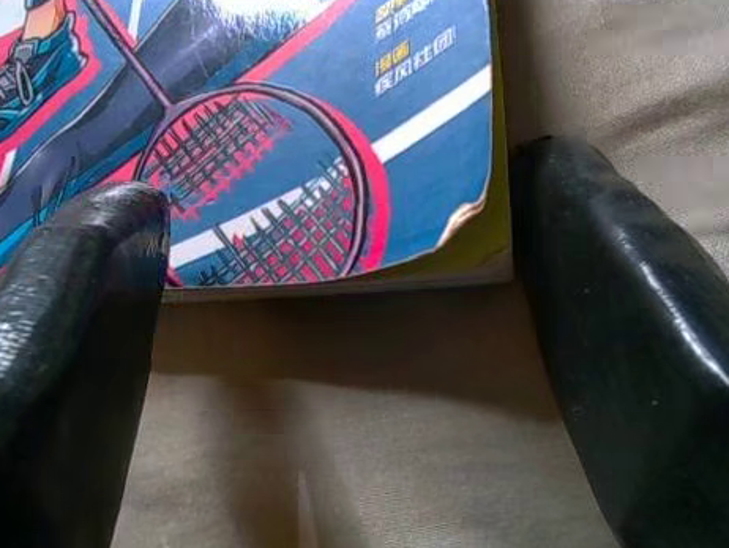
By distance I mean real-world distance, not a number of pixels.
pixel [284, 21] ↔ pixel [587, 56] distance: 2.0 inches
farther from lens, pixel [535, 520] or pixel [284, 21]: pixel [284, 21]
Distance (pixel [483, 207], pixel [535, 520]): 1.7 inches
